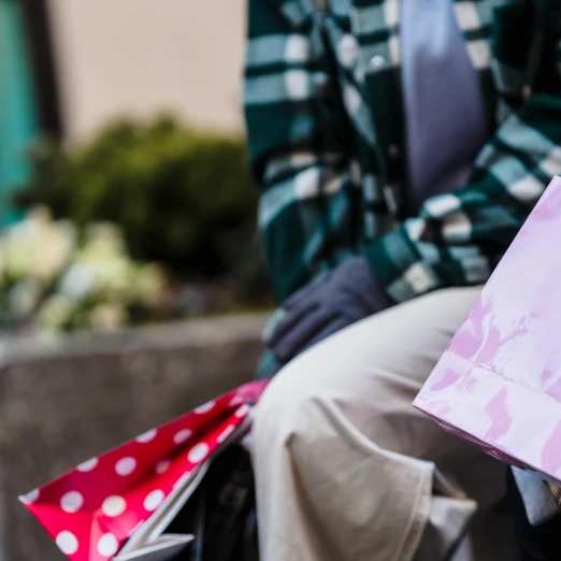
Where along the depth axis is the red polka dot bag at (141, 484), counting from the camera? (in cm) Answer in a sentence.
The estimated depth of the red polka dot bag at (141, 484) from the camera is 137.6 centimeters.
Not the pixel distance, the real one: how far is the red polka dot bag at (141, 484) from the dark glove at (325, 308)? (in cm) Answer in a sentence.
The distance separating the red polka dot bag at (141, 484) and the dark glove at (325, 308) is roughly 28.0 centimeters.
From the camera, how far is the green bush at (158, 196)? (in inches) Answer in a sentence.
The green bush at (158, 196) is at a depth of 119.2 inches.
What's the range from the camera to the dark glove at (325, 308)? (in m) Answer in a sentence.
The estimated depth of the dark glove at (325, 308) from the camera is 1.495 meters.
